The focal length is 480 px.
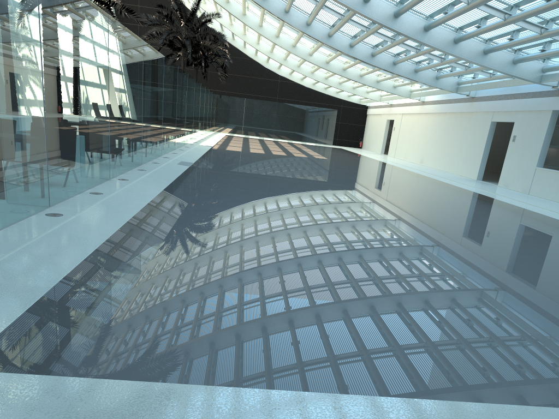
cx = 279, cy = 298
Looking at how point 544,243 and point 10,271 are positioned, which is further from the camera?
point 544,243

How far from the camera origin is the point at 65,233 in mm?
5033

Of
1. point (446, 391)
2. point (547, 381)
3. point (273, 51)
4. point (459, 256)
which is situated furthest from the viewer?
point (273, 51)

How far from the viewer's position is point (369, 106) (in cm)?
3712

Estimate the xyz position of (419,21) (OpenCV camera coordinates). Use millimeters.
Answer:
(3965, -7850, 13479)

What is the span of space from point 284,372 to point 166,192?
624 cm

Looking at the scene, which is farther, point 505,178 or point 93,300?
point 505,178

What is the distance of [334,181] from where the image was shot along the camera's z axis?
13062 millimetres

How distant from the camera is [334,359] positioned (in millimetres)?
3050

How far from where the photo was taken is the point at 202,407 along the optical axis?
7.79ft

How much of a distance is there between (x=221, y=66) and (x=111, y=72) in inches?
1108

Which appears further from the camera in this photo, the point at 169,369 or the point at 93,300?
the point at 93,300

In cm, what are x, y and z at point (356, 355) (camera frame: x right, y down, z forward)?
(51, 38, 314)

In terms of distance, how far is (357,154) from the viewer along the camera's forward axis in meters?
29.3

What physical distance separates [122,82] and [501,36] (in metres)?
10.6

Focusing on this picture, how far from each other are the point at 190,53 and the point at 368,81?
9.32m

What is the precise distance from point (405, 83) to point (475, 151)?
6.27 metres

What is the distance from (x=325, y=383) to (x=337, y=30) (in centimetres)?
1819

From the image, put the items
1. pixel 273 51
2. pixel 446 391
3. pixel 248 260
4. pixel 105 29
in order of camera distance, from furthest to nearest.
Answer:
pixel 273 51, pixel 105 29, pixel 248 260, pixel 446 391

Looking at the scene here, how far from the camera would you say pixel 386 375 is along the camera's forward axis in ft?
9.63

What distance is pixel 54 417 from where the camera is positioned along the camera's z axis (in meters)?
2.16

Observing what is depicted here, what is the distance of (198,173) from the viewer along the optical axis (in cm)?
1142

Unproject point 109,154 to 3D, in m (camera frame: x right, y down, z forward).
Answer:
(-3.03, -2.56, 8.47)
